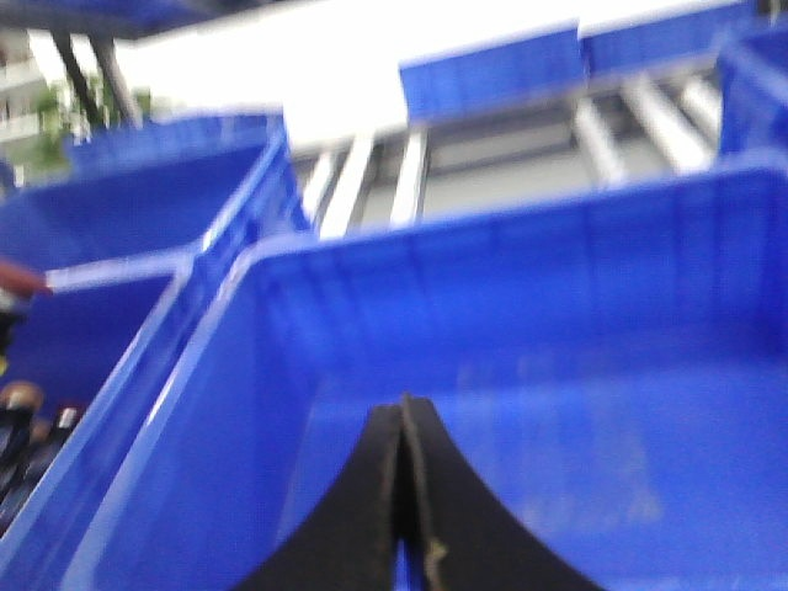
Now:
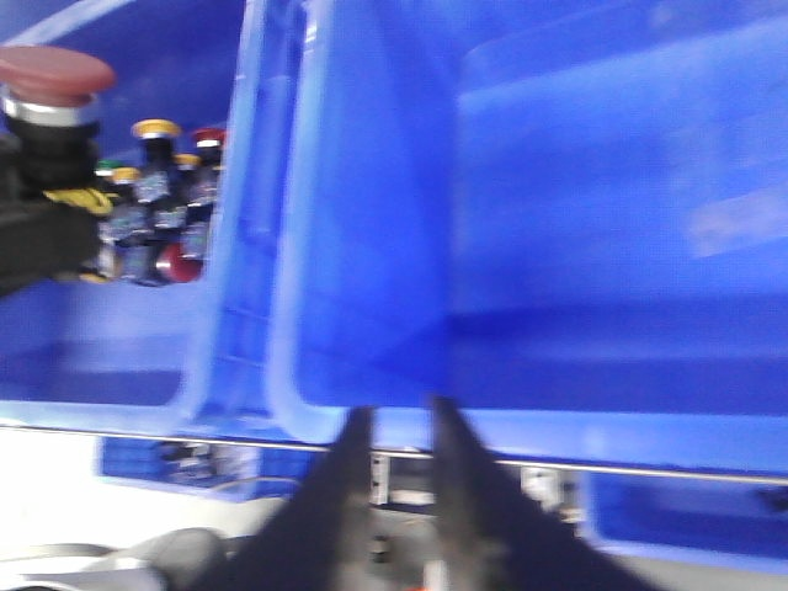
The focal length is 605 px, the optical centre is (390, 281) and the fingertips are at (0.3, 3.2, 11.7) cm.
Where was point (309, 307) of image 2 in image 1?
[128, 526]
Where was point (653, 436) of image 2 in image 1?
out of view
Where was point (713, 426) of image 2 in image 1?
out of view
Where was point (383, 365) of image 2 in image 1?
out of view
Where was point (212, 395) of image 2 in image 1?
out of view
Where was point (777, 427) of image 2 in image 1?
out of view
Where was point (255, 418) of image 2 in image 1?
out of view
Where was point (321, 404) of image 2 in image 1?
out of view
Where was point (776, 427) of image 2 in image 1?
out of view
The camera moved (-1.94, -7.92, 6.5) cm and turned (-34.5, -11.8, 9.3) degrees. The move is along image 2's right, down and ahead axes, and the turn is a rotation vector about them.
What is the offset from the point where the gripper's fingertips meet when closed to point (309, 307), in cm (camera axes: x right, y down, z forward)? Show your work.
In image 1: (128, 526)
Lens distortion: small
Corrected for the turn = (128, 526) rotated by (34.5, 11.8, -9.3) degrees = (289, 170)
Shift in y = 170 - 307 = -137 px
Pixels from centre = 170 - 281 = -111 px
Depth = (focal length · move down - pixels from centre · move ahead) / shift = (605 · (-7.92) - (-111) · 6.5) / (-137) = (-4791.6 - (-721.5)) / (-137) = -4070.1 / (-137) = 29.7 cm
Right of the camera = (x - centre x) · depth / focal length = (309 - 390) · 29.7 / 605 = -4.0 cm
Down from the camera = (y - centre y) · depth / focal length = (307 - 281) · 29.7 / 605 = 1.3 cm
From the fingertips = (right, down, depth) - fingertips = (-4.0, 1.3, 29.7) - (0.3, 3.2, 11.7) = (-4.3, -1.9, 18.0) cm
Would closing now pinch that exact spot? no
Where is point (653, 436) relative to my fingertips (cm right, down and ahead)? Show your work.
In image 1: out of view, so can't triangulate
Estimated depth ≈ 19.5 cm
Right of the camera = (x - centre x) · depth / focal length = (653 - 390) · 19.5 / 605 = 8.5 cm
Down from the camera = (y - centre y) · depth / focal length = (436 - 281) · 19.5 / 605 = 5.0 cm
From the fingertips = (right, down, depth) - fingertips = (8.5, 5.0, 19.5) - (0.3, 3.2, 11.7) = (8.2, 1.8, 7.8) cm
Would closing now pinch that exact spot? no
